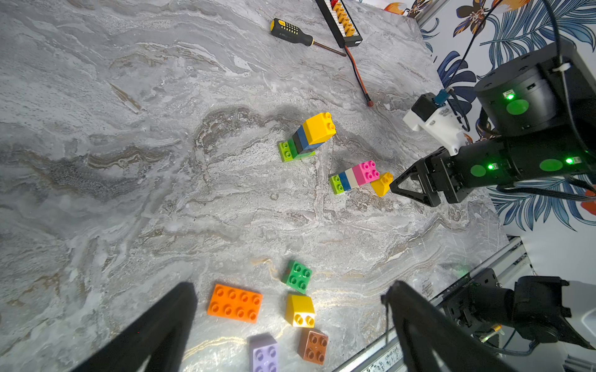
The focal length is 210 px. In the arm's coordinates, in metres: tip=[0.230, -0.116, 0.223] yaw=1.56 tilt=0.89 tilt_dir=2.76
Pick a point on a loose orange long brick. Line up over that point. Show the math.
Loose orange long brick: pixel (235, 303)
Going straight down, the gripper lands at: (229, 268)
Error right in the picture ≈ 0.009 m
Error up in the picture ≈ -0.038 m
Picture right, in the arm's axes = (cos(yaw), sin(yaw)) = (cos(1.56), sin(1.56)) = (0.011, 1.000)
Picture up, in the arm's axes = (-sin(yaw), cos(yaw)) = (-1.000, 0.011)
Move = error right × picture right + error up × picture up = 0.009 × (0.011, 1.000) + (-0.038) × (-1.000, 0.011) = (0.038, 0.009) m
New position = tip + move = (0.230, -0.116) + (0.038, 0.009) = (0.268, -0.107) m
Length of the move = √(0.038² + 0.009²) = 0.039 m
Lined up before moving (within 0.02 m)? 0.039 ≥ 0.02, so no
